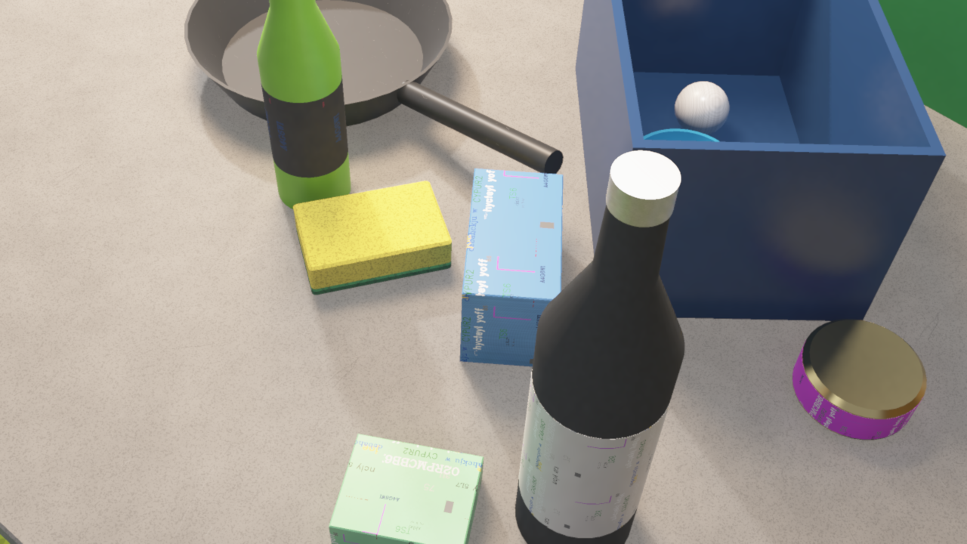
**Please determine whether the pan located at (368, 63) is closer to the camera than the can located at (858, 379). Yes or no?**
no

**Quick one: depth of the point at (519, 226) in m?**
0.729 m

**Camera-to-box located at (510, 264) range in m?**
0.705 m

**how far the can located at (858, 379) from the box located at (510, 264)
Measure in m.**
0.250 m

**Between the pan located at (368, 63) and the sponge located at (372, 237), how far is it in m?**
0.249 m

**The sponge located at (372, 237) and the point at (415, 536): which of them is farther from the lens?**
the sponge located at (372, 237)

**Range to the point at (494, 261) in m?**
0.706 m

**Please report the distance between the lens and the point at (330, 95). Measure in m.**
0.759 m

